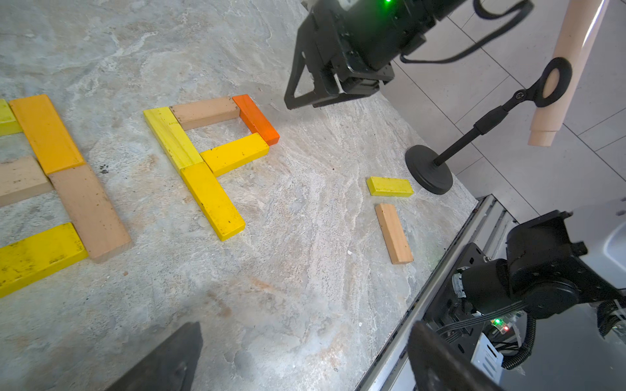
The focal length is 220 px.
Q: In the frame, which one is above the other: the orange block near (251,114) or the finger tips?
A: The orange block near (251,114) appears above the finger tips in the frame.
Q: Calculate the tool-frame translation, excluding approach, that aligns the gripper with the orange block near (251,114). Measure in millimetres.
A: Move the gripper 79 mm to the left and 52 mm up.
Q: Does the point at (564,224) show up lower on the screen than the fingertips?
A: No.
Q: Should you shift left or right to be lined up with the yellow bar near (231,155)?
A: Looks like left.
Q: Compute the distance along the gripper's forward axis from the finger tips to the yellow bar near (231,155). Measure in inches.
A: Approximately 8.5 in.
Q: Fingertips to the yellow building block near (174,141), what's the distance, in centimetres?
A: Roughly 25.5 cm.
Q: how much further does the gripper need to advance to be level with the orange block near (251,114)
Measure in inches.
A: Approximately 11.3 in.
